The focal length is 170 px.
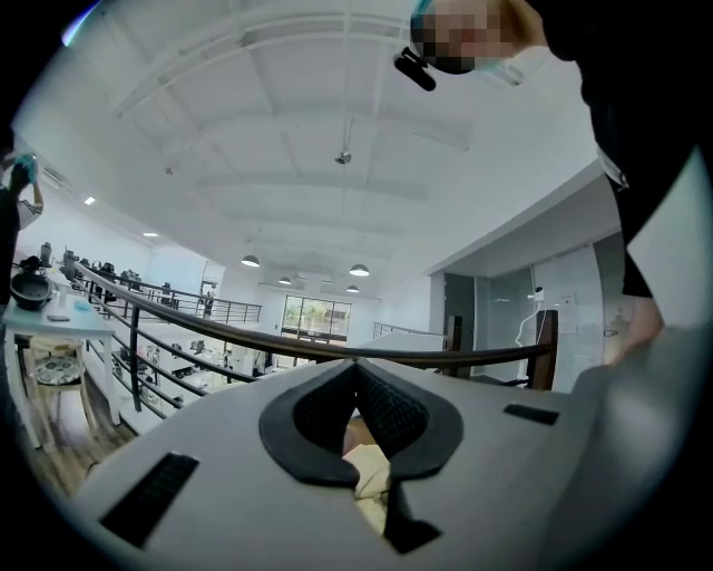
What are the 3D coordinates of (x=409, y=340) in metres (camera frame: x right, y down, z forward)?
(0.752, 0.821, 2.165)

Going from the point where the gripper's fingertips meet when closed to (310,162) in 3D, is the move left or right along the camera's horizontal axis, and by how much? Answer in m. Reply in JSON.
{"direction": "left", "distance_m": 0.804}

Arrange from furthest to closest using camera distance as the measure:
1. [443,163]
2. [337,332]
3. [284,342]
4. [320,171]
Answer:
[337,332] > [320,171] > [443,163] > [284,342]

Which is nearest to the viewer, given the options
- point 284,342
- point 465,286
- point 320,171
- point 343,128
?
point 284,342

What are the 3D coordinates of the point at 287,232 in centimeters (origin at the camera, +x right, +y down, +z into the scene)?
(-211.9, -154.4, 504.8)

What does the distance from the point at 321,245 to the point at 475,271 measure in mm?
4609

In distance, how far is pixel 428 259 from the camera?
3097mm

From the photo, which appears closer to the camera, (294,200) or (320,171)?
(320,171)

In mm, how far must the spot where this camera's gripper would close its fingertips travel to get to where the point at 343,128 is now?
2841

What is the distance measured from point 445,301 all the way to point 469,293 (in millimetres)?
736

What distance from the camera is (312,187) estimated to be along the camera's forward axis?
3.255 metres

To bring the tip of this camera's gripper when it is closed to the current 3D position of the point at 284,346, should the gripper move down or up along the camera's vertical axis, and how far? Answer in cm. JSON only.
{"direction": "down", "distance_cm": 23.7}

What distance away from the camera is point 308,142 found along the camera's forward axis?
2.188 m

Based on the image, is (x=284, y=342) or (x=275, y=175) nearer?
(x=284, y=342)

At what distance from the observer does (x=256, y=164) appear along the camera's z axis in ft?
8.624

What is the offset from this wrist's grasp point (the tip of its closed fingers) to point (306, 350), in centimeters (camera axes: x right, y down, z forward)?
(-21.5, 25.2, 57.8)

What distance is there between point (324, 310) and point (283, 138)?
594.8cm

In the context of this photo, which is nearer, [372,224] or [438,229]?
[438,229]

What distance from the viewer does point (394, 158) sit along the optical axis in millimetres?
2385

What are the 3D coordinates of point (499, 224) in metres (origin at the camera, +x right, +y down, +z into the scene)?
(1.506, -0.583, 1.375)

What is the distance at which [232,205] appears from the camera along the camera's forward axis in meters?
3.828

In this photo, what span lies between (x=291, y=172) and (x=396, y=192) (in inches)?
84.03

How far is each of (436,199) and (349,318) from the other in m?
5.438

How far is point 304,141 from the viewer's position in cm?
216.2

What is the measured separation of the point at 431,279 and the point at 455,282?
0.624m

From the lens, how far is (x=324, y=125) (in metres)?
1.891

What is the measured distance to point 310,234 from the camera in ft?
16.690
